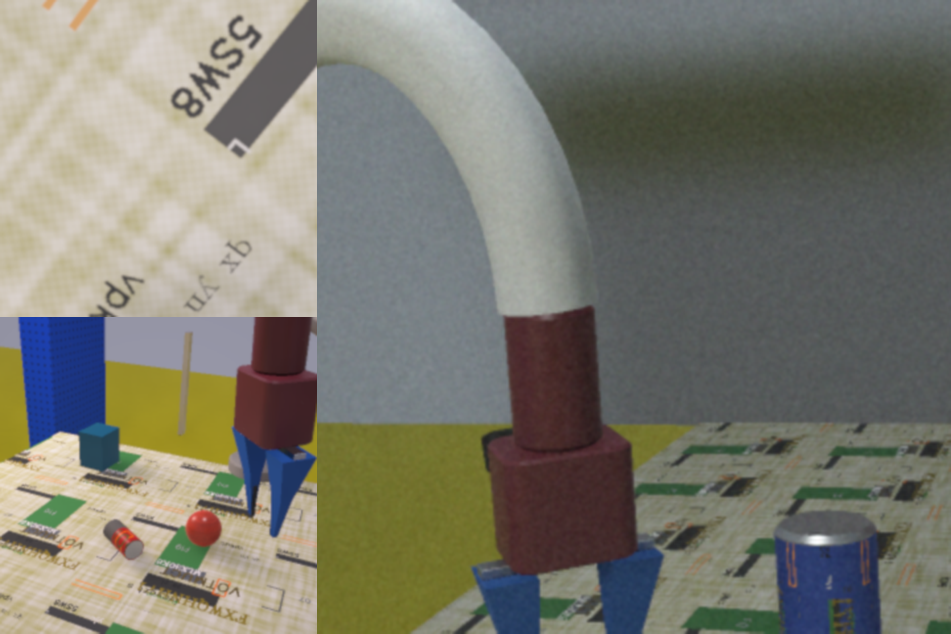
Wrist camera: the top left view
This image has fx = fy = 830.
Prompt: For this image, determine the depth of the point at [72, 109]. Measure in cm. No need to be exact.
Response: 19 centimeters.

Prompt: Checking: how far is the point at [161, 173] from my camera right now in cm? No need to be exact.
Response: 19 centimeters.

Prompt: Find the distance between the point at [30, 51] and the camera. Measure in cm. No need to be exact.
Response: 19 centimeters.

Prompt: How far into the scene is the point at [181, 205], counting from the camera in cm? No need to be exact.
Response: 19 centimeters.

